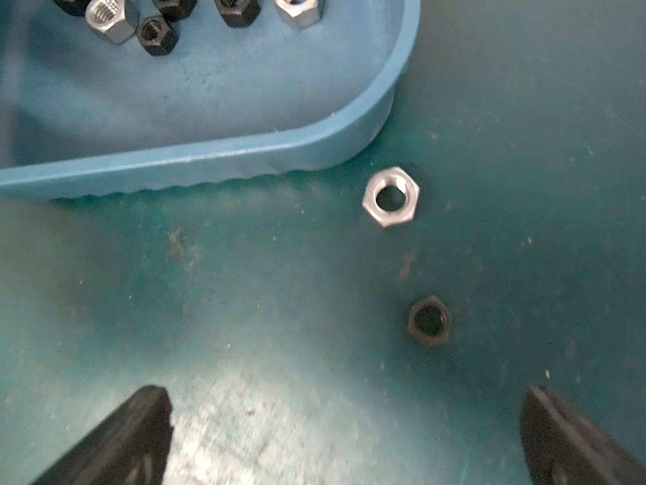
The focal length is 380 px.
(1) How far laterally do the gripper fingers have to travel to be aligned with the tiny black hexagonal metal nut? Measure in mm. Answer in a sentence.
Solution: For the fingers to line up with the tiny black hexagonal metal nut, the hand should shift 41 mm right.
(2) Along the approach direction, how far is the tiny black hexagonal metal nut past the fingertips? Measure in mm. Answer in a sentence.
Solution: For the fingertips to be even with the tiny black hexagonal metal nut, the arm must advance 67 mm.
